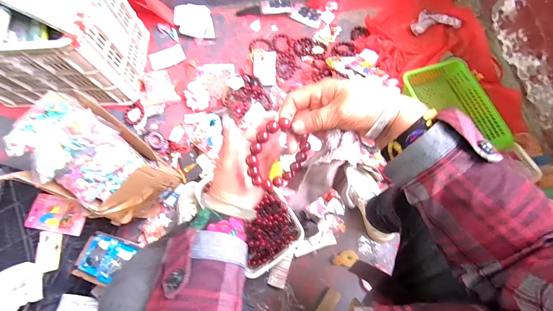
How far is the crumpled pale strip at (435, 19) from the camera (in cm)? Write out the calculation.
Opposite edges: (410, 29), (461, 19)
Real size ≈ 20.4 cm
Apparent size = √((461 − 410)² + (29 − 19)²) = 52 px
Focal length ≈ 250 px
Depth = focal length × real size / apparent size = 250 × 20.4 / 52 = 98.1 cm
